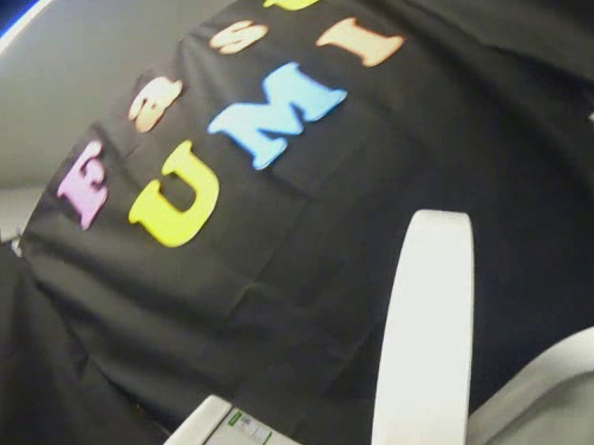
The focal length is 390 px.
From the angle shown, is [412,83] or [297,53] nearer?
[412,83]

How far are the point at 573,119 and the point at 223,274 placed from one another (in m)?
1.080

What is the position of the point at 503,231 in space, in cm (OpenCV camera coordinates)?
(53.3, 1.5, 91.1)

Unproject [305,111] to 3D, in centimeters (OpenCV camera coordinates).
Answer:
(-0.5, -38.3, 115.2)

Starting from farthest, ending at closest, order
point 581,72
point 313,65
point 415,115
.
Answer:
1. point 313,65
2. point 415,115
3. point 581,72

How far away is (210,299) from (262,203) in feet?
1.109

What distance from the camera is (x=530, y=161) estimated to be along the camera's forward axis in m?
0.930

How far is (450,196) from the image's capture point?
0.963 meters

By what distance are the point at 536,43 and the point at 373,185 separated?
2.013 feet

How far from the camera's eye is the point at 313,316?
100.7 centimetres

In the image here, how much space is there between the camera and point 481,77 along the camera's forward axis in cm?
98.3

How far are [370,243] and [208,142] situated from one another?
67.7 centimetres

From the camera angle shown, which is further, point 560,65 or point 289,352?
point 289,352

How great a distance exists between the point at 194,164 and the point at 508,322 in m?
1.114

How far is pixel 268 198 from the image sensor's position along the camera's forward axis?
1117 mm

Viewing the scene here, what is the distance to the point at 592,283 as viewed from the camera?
0.829 meters

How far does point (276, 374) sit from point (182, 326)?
0.340 meters

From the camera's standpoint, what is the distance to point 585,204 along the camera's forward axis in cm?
87.2

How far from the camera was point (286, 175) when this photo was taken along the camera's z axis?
1.116m

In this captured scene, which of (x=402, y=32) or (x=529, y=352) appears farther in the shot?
(x=402, y=32)

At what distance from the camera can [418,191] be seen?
989 millimetres

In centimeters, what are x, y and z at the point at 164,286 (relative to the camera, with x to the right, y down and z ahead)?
(-43.1, 19.1, 116.9)

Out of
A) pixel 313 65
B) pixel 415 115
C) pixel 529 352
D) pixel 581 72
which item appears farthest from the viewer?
pixel 313 65
